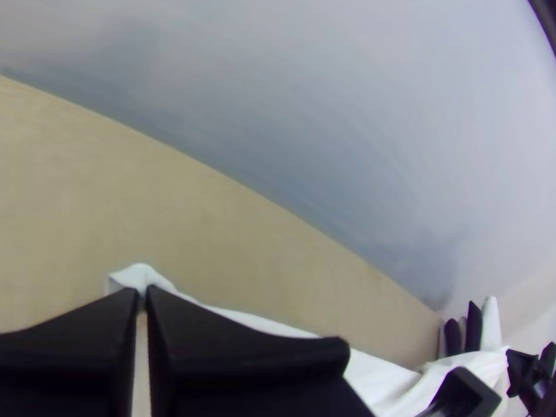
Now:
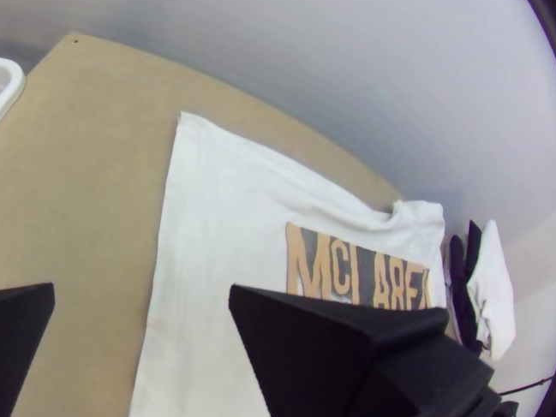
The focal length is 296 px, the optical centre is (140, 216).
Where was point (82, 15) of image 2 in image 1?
[5, 45]
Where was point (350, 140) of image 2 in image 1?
[340, 220]
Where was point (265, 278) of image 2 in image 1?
out of view
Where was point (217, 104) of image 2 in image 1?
[165, 191]
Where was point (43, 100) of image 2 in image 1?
out of view
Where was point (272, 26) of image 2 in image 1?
[257, 67]
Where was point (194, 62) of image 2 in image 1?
[142, 115]
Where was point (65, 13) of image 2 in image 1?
out of view
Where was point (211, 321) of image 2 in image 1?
out of view
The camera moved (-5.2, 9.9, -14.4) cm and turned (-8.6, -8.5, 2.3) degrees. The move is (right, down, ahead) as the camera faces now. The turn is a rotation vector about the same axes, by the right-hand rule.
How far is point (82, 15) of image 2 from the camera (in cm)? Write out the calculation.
Match in image 1: (5, 45)
Lens distortion: too large to triangulate
Depth ≈ 50.6 cm
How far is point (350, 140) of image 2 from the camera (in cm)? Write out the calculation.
Match in image 1: (340, 220)
Lens distortion: too large to triangulate
Depth ≈ 52.5 cm
